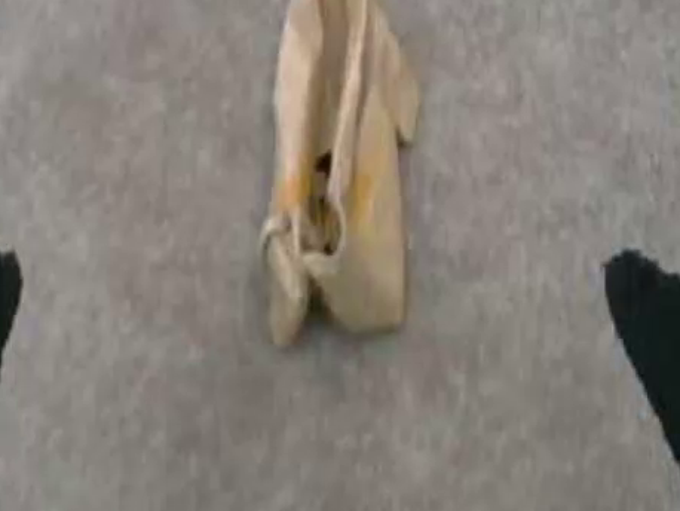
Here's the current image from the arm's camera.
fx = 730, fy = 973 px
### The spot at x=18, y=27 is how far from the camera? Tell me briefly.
That's 0.487 metres.

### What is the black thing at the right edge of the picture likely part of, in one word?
Gripper

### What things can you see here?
A crumpled tan item with yellowish-orange patches lies on a grey surface, with dark gripper tips at the left and right edges.

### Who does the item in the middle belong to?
Can't tell from the photo.

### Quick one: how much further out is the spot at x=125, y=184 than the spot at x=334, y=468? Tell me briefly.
Just about 0.086 metres.

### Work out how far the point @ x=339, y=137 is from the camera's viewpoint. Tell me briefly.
I'd say 0.361 metres.

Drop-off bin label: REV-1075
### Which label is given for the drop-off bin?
The drop-off bin's label is REV-1075.

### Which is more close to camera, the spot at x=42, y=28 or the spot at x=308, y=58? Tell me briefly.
The spot at x=308, y=58 is the nearer one.

